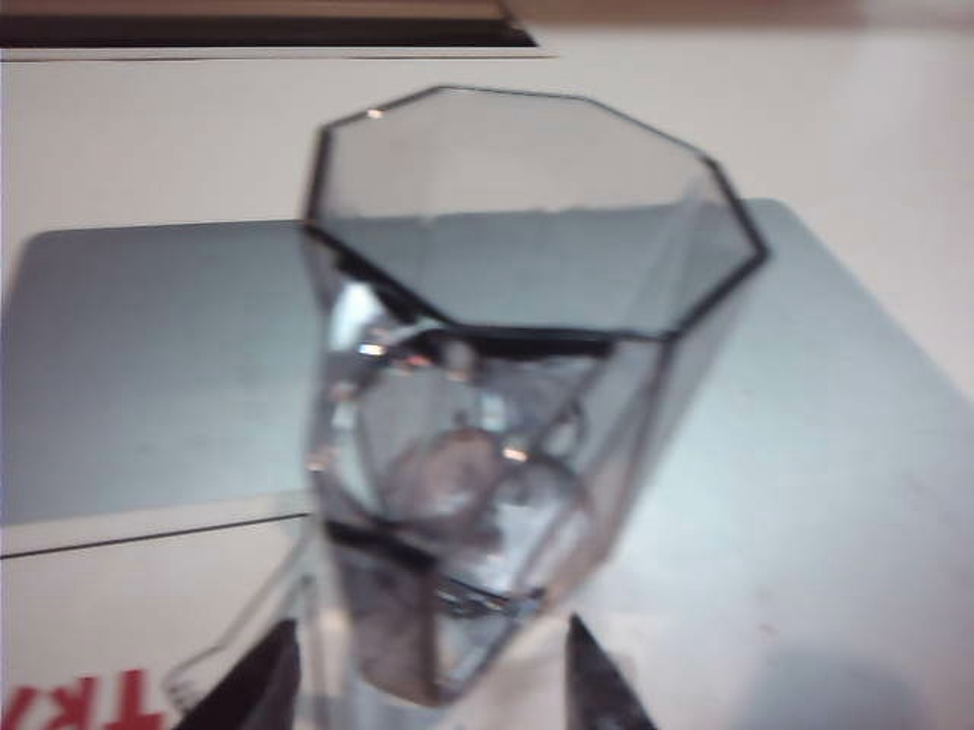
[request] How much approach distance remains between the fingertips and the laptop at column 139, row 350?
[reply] 131 millimetres.
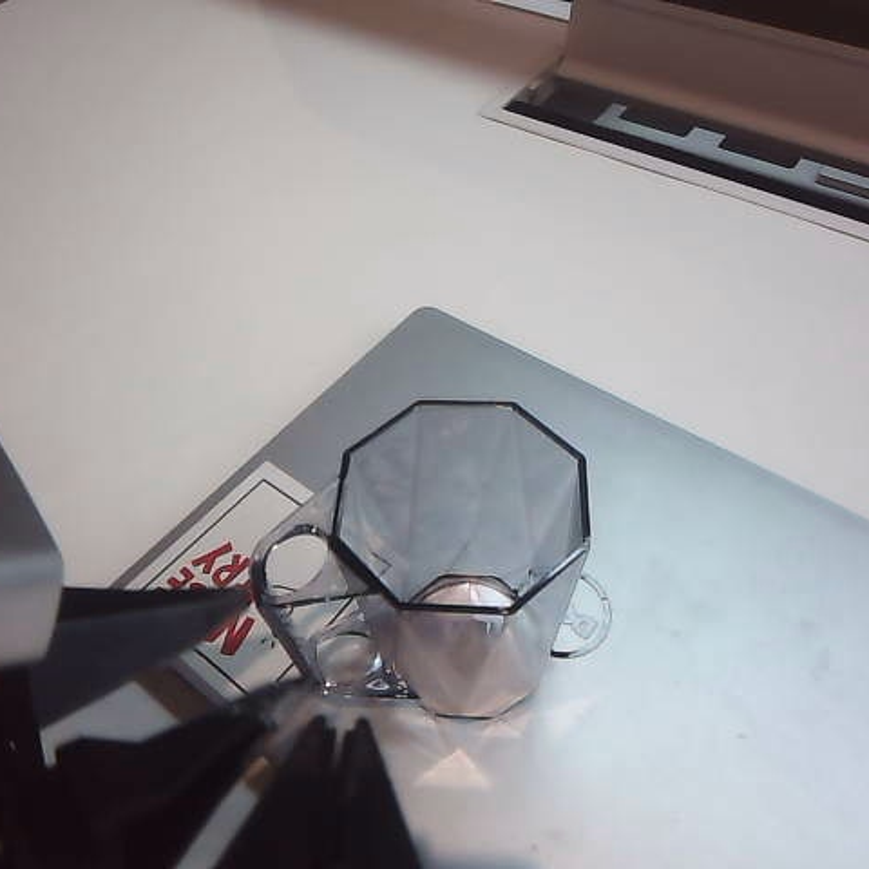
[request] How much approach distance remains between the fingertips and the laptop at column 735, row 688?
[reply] 155 millimetres.
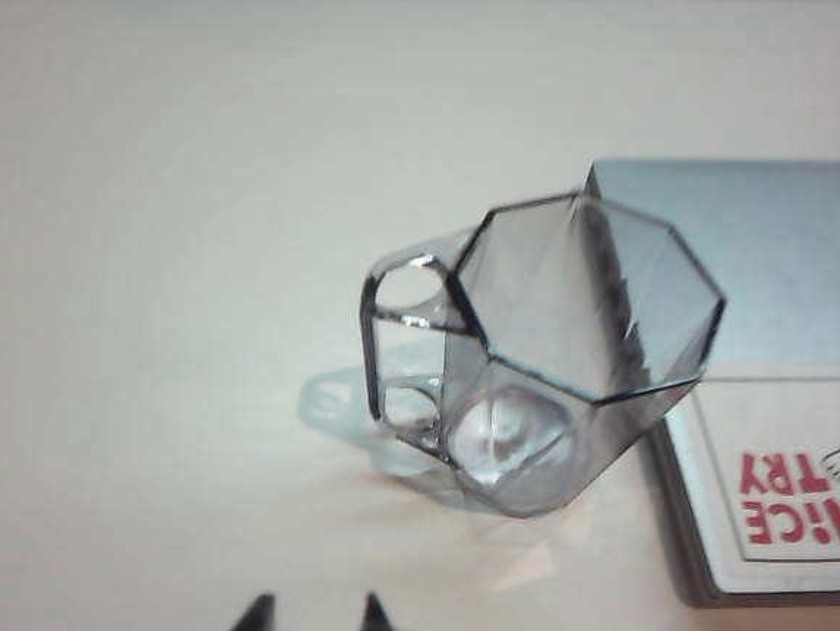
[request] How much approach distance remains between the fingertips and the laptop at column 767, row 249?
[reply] 247 millimetres.
